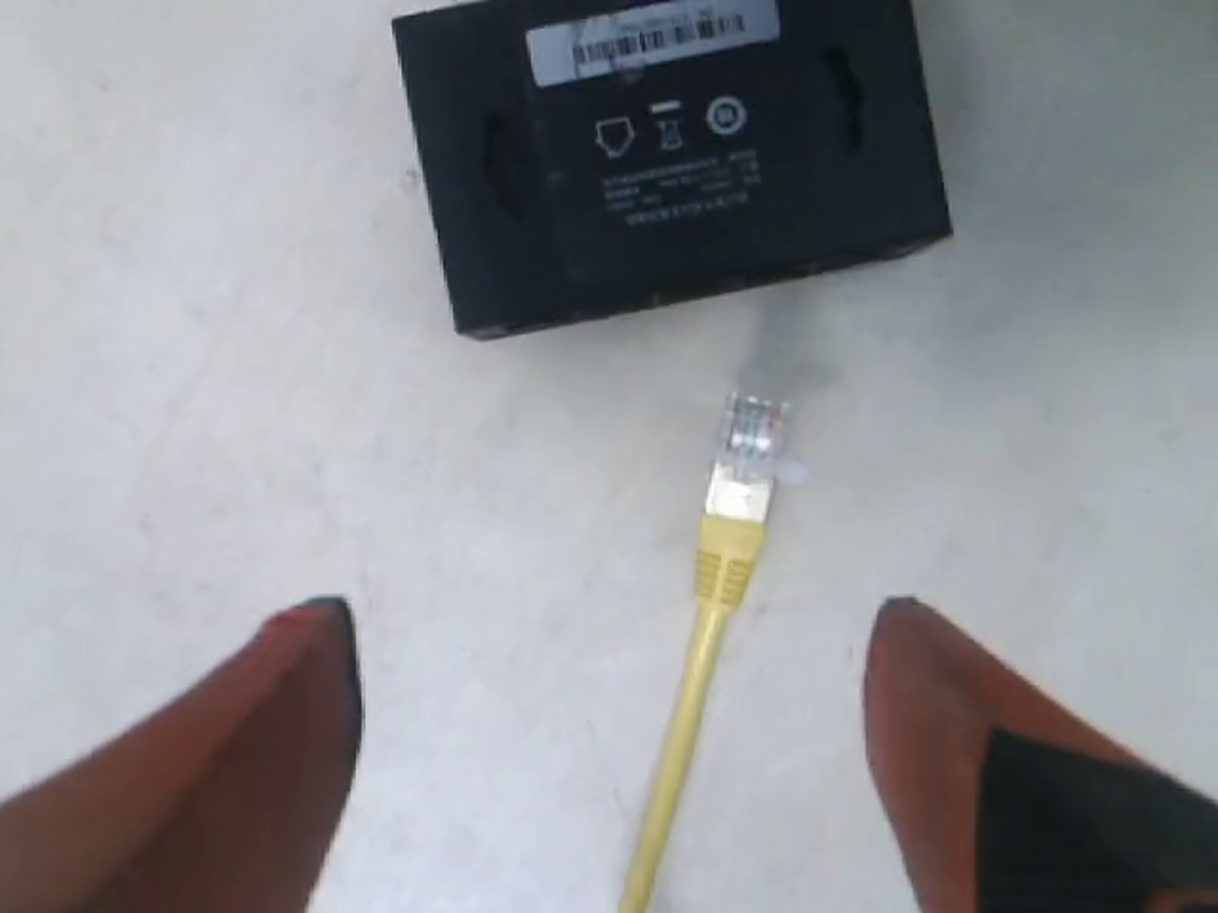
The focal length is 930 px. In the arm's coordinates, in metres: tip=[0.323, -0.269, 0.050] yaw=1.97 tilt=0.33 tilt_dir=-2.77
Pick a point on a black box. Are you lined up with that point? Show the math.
Black box: at (628, 156)
Going straight down, the gripper lands at: (611, 571)
Gap right in the image ≈ 0.002 m
Gap up in the image ≈ 0.072 m
Image right, in the arm's axes = (cos(yaw), sin(yaw)) = (cos(1.97), sin(1.97)) = (-0.389, 0.921)
Image up, in the arm's axes = (-sin(yaw), cos(yaw)) = (-0.921, -0.389)
Move = gap right × image right + gap up × image up = 0.002 × (-0.389, 0.921) + 0.072 × (-0.921, -0.389) = (-0.067, -0.026) m
Target = tip + move = (0.323, -0.269) + (-0.067, -0.026) = (0.256, -0.295) m
Length of the move = √((-0.067)² + (-0.026)²) = 0.072 m
Lined up (within 0.02 m)? 0.072 ≥ 0.02, so no
